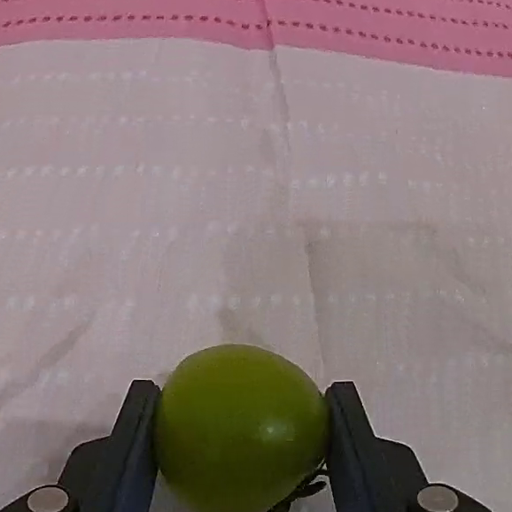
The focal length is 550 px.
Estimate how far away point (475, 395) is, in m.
0.139
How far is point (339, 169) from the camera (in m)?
0.169
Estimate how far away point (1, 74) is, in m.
0.173
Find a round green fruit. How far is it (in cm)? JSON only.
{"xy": [239, 429], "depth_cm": 9.4}
